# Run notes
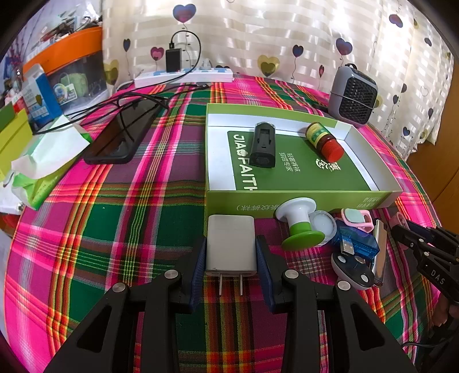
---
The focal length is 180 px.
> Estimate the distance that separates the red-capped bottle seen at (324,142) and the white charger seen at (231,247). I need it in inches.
6.7
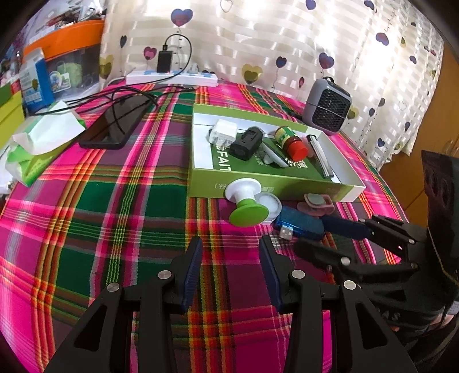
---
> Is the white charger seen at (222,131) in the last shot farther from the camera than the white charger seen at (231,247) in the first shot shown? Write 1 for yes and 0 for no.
1
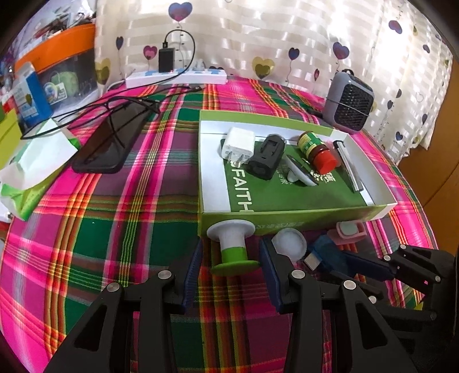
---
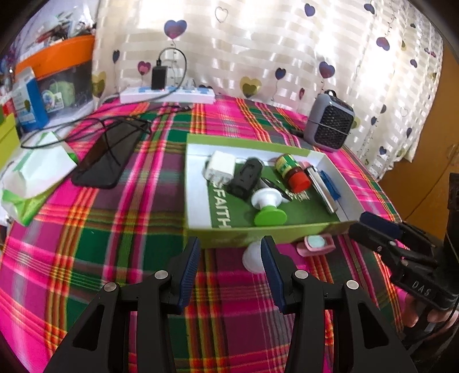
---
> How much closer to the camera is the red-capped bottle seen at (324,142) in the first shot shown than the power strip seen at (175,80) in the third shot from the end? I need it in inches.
7.4
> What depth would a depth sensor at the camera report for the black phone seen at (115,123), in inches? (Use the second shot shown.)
8.0
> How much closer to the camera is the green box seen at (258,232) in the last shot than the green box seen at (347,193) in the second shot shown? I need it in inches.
2.1
